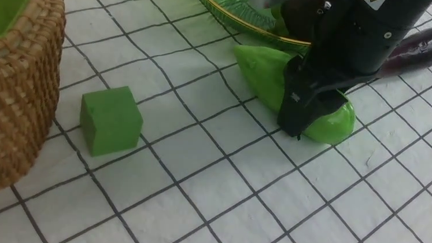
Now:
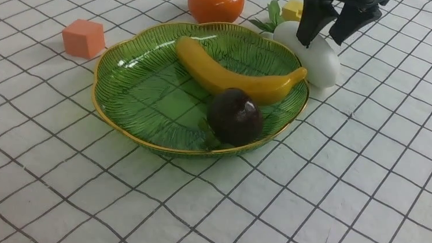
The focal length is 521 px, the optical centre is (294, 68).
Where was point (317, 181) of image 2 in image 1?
[370, 104]
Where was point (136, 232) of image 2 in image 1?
[187, 87]
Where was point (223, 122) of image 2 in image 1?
[299, 13]
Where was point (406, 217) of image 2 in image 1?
out of view
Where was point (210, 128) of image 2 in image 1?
[281, 16]
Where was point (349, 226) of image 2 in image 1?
[393, 155]
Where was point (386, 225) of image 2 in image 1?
[430, 167]
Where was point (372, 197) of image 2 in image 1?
[421, 137]
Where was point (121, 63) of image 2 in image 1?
out of view
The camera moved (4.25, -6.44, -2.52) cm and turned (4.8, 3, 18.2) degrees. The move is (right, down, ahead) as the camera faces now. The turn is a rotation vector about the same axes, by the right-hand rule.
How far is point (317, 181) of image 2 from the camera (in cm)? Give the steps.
Match in image 1: (370, 104)
Lens distortion: small
Corrected for the turn = (370, 104) rotated by (-4.8, -3, -18.2) degrees = (358, 126)
Parallax in y = 126 - 181 = -55 px
Pixels from centre = 126 - 68 = 58 px
Depth = (focal length * move down - pixels from centre * move ahead) / parallax = (521 * (-6.44) - 58 * (-2.52)) / (-55) = (-3355.24 - (-146.16)) / (-55) = -3209.08 / (-55) = 58.3 cm
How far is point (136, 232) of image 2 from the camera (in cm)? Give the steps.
Match in image 1: (187, 87)
Lens distortion: small
Corrected for the turn = (187, 87) rotated by (-4.8, -3, -18.2) degrees = (176, 168)
Parallax in y = 168 - 232 = -64 px
Pixels from centre = 168 - 68 = 100 px
Depth = (focal length * move down - pixels from centre * move ahead) / parallax = (521 * (-6.44) - 100 * (-2.52)) / (-64) = (-3355.24 - (-252)) / (-64) = -3103.24 / (-64) = 48.5 cm
